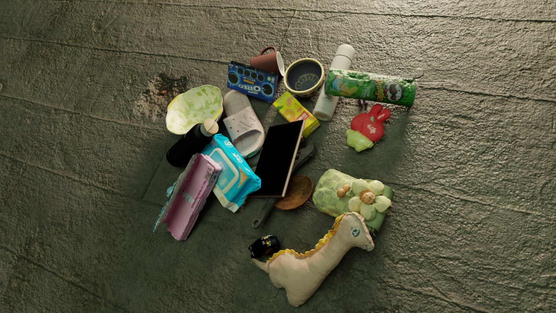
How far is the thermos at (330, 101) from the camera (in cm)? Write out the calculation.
Edges: (349, 44), (320, 120)
Actual size parallel to the image plane ≈ 22.0 cm
Apparent size = sqrt((349 - 320)^2 + (120 - 44)^2) = 81 px
Focal length ≈ 400 px
Depth = focal length * actual size / apparent size = 400 * 22.0 / 81 = 108.6 cm
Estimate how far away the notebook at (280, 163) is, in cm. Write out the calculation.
Edges: (288, 122), (266, 197)
Actual size parallel to the image plane ≈ 20.3 cm
Apparent size = sqrt((288 - 266)^2 + (197 - 122)^2) = 78 px
Depth = focal length * actual size / apparent size = 400 * 20.3 / 78 = 104.1 cm
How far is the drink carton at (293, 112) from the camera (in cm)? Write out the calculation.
Edges: (279, 97), (313, 131)
Actual size parallel to the image plane ≈ 13.1 cm
Apparent size = sqrt((313 - 279)^2 + (131 - 97)^2) = 48 px
Depth = focal length * actual size / apparent size = 400 * 13.1 / 48 = 109.2 cm
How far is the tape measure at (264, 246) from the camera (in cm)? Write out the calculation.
Edges: (248, 249), (279, 242)
Actual size parallel to the image plane ≈ 7.6 cm
Apparent size = sqrt((279 - 248)^2 + (249 - 242)^2) = 32 px
Depth = focal length * actual size / apparent size = 400 * 7.6 / 32 = 95.0 cm
